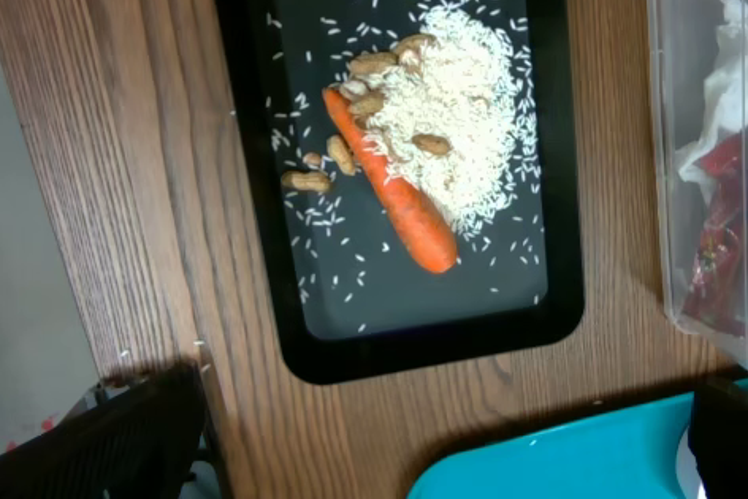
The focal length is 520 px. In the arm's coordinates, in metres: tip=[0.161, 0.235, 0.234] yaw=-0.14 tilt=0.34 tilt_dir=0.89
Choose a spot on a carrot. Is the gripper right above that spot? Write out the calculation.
Carrot: pixel (423, 232)
Spot straight below the gripper: (379, 207)
Gap right in the image: about 0.026 m
Gap up in the image: about -0.012 m
Image right, in the arm's axes = (cos(yaw), sin(yaw)) = (cos(-0.14), sin(-0.14)) = (0.990, -0.140)
Image up, in the arm's axes = (-sin(yaw), cos(yaw)) = (0.140, 0.990)
Move = gap right * image right + gap up * image up = 0.026 * (0.990, -0.140) + (-0.012) * (0.140, 0.990) = (0.024, -0.016) m
Target = tip + move = (0.161, 0.235) + (0.024, -0.016) = (0.185, 0.219) m
Length of the move = sqrt(0.024^2 + (-0.016)^2) = 0.029 m
Lined up (within 0.02 m)? 0.029 >= 0.02, so no
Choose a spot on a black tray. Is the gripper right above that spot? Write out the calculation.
Black tray: pixel (417, 319)
Spot straight below the gripper: (379, 207)
Gap right in the image: about 0.025 m
Gap up in the image: about -0.076 m
Image right, in the arm's axes = (cos(yaw), sin(yaw)) = (cos(-0.14), sin(-0.14)) = (0.990, -0.140)
Image up, in the arm's axes = (-sin(yaw), cos(yaw)) = (0.140, 0.990)
Move = gap right * image right + gap up * image up = 0.025 * (0.990, -0.140) + (-0.076) * (0.140, 0.990) = (0.014, -0.079) m
Target = tip + move = (0.161, 0.235) + (0.014, -0.079) = (0.175, 0.156) m
Length of the move = sqrt(0.014^2 + (-0.079)^2) = 0.080 m
Lined up (within 0.02 m)? 0.080 >= 0.02, so no
